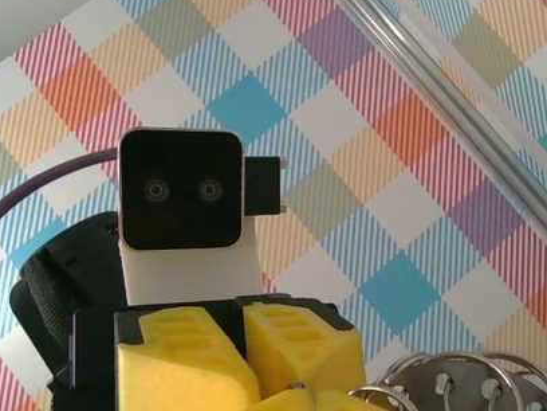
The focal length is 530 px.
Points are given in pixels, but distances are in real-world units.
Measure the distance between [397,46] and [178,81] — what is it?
33.2 centimetres

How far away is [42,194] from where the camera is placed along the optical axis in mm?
771

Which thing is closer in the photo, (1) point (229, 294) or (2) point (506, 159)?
(1) point (229, 294)

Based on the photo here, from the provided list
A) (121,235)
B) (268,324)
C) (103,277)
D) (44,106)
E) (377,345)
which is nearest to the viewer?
(268,324)

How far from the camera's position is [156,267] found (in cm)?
18.8

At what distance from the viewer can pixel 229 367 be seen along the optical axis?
0.111 metres

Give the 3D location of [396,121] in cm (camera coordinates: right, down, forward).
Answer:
(18.6, -12.7, 79.2)

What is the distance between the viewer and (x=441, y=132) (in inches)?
31.08

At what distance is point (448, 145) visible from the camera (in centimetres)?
78.6

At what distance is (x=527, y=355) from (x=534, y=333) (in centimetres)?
3.3

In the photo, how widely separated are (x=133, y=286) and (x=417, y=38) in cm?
70.2

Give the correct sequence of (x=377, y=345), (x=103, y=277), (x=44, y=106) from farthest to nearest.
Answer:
(x=44, y=106), (x=377, y=345), (x=103, y=277)

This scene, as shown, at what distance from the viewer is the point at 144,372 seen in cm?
11.5

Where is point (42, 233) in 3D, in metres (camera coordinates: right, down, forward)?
(-0.326, 0.039, 0.763)

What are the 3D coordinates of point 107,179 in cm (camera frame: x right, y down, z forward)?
(-23.8, -3.7, 77.6)

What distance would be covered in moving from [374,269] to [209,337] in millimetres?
643

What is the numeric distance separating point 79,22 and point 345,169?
0.455 m

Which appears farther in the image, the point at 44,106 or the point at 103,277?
the point at 44,106

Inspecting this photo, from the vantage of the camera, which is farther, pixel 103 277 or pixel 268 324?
pixel 103 277

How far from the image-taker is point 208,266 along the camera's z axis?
0.193 metres

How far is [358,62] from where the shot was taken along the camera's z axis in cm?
80.7

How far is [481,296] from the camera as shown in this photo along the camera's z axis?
74.7cm

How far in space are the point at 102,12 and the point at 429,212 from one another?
57.5 cm
